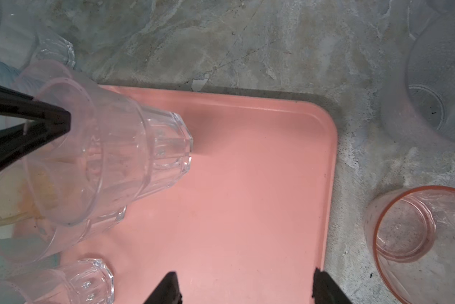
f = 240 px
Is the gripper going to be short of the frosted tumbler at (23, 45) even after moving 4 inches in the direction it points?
Yes
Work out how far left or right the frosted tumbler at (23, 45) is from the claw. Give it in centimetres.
Left: 24.3 centimetres
